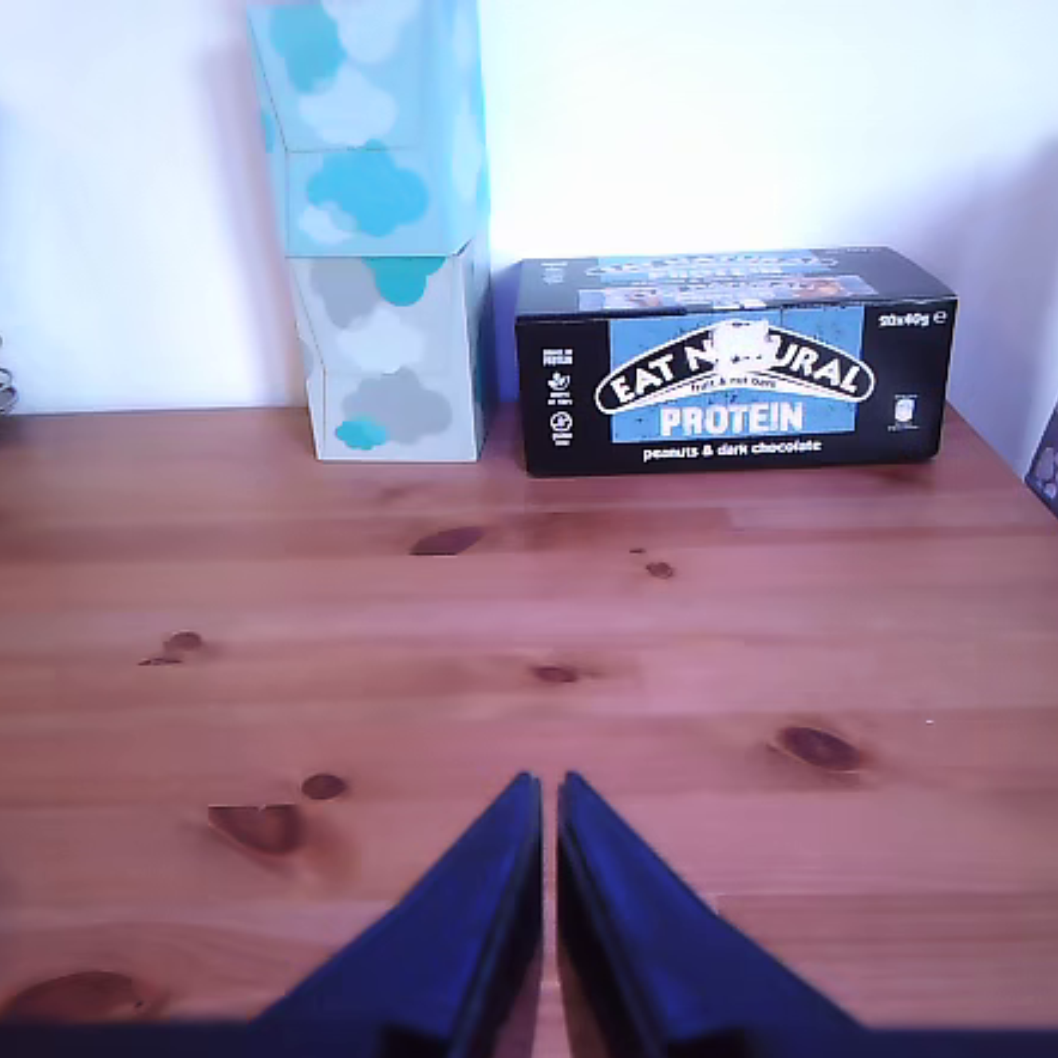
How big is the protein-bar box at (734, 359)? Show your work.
True size ≈ 22.8 cm
Endpoints: (519, 368), (947, 352)
Size in pixels = sqrt((947 - 519)^2 + (368 - 352)^2) = 428 px
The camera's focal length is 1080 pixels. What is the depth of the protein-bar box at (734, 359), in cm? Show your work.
Distance = focal length * true size / size in pixels = 1080 * 22.8 / 428 = 57.5 cm
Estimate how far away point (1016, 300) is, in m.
0.71
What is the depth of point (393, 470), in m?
0.63
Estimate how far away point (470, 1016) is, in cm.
8.1
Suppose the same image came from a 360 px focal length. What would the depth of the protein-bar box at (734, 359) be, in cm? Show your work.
Distance = focal length * true size / size in pixels = 360 * 22.8 / 428 = 19.2 cm
